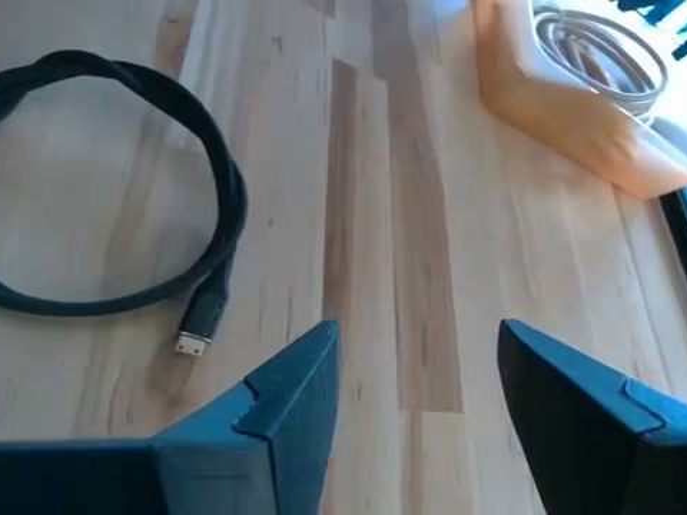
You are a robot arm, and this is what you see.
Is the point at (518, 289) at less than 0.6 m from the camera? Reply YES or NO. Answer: YES
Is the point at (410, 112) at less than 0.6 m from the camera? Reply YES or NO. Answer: YES
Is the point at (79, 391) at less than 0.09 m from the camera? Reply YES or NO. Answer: NO
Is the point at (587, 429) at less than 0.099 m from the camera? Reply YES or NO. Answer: YES
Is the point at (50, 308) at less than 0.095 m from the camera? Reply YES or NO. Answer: NO
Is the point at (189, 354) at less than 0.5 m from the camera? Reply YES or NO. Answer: YES
